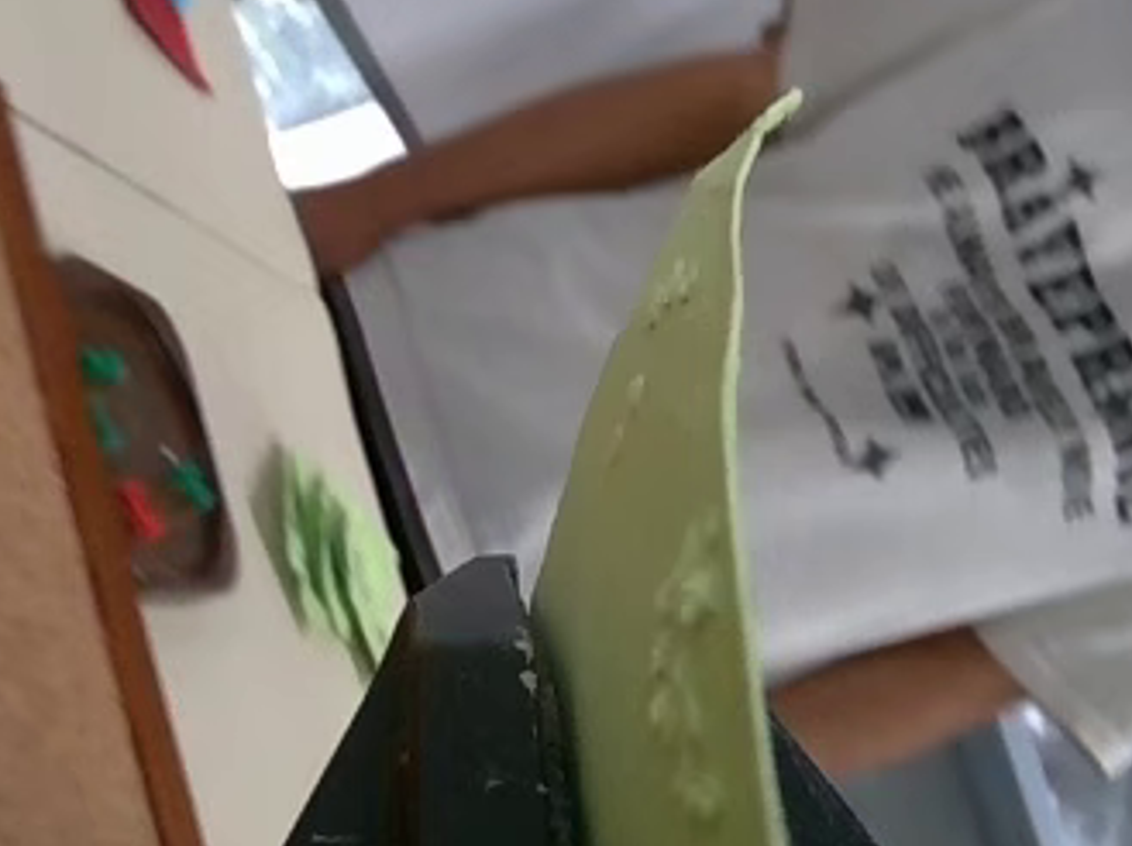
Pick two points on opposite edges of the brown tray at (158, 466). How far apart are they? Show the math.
True size ≈ 8.7 cm
Edges: (108, 272), (190, 591)
Size in pixels = √((190 − 108)² + (591 − 272)²) = 329 px
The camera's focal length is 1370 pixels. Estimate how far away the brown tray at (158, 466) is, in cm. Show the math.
Distance from the camera = focal length × true size / size in pixels = 1370 × 8.7 / 329 = 36.2 cm
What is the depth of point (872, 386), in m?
0.800
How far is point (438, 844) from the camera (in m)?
0.065
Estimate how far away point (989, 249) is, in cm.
80.2
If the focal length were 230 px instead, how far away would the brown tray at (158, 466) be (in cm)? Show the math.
Distance from the camera = focal length × true size / size in pixels = 230 × 8.7 / 329 = 6.1 cm
